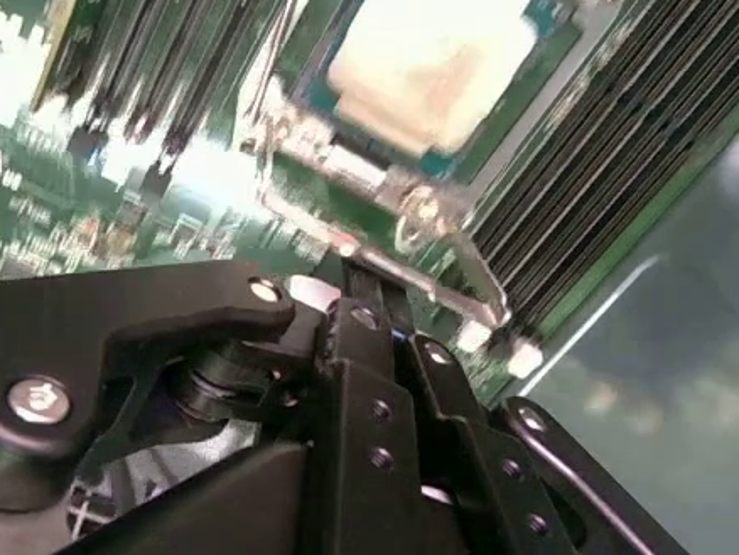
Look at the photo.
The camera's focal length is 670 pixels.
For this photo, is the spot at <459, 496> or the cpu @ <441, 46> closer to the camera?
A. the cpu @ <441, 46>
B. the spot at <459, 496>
B
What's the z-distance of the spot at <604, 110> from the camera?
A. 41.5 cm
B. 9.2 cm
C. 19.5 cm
C
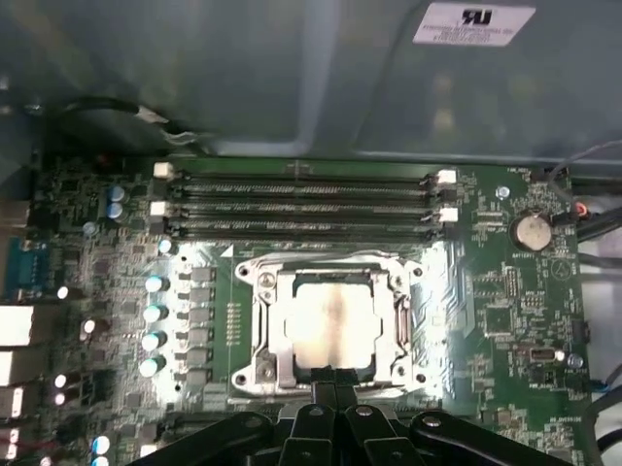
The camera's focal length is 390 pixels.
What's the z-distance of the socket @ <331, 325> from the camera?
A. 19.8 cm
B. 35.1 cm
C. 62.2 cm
A
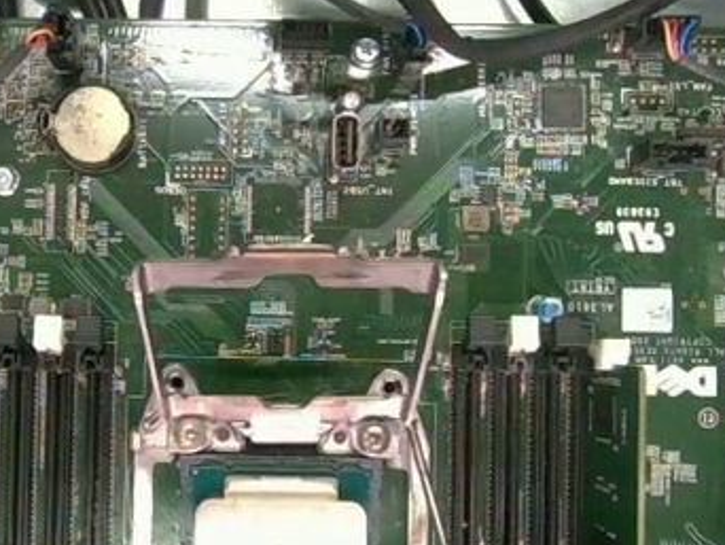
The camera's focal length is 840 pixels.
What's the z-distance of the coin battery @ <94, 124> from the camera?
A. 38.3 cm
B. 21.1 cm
B
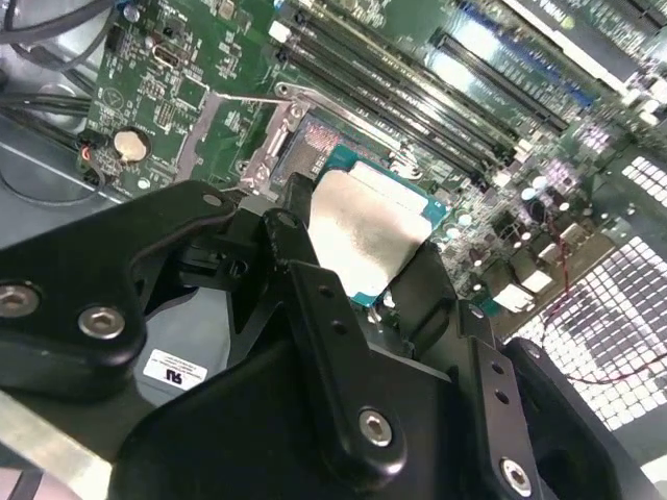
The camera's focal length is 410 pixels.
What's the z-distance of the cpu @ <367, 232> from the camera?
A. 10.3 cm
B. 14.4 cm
B
